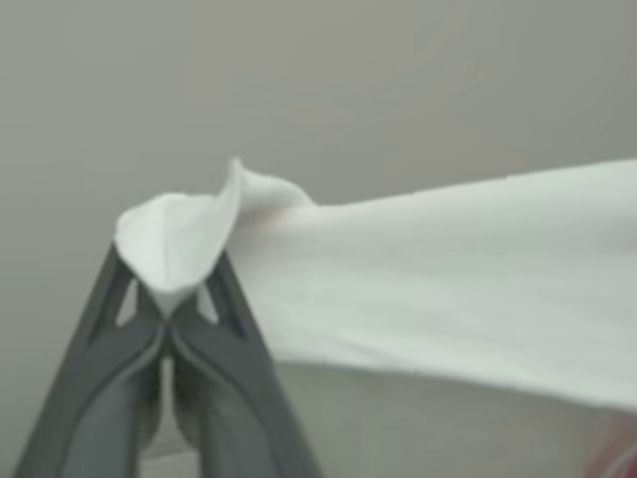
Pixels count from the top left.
Please determine how far apart the surface at x=223, y=41 and the surface at x=595, y=49 are. Roughly is fine.
Answer: 0.35 m
Where along the depth axis is the surface at x=16, y=242, counting from the camera? Roughly is fine.
Answer: 0.62 m
How far away from the viewer does the surface at x=223, y=41 sit? Roughly is fine.
Answer: 0.59 m
What's the camera's distance to the surface at x=307, y=15? Roughly is fine.
Answer: 0.60 m
Which is nearer to us in this shot, the surface at x=501, y=77 or the surface at x=306, y=7?
Answer: the surface at x=306, y=7
Tell me the distance from the viewpoint to the surface at x=335, y=155. Roughly is fine.
Answer: 0.68 m
How far is the surface at x=501, y=77 from the surface at x=307, y=15? Roughly is fine.
Answer: 0.20 m
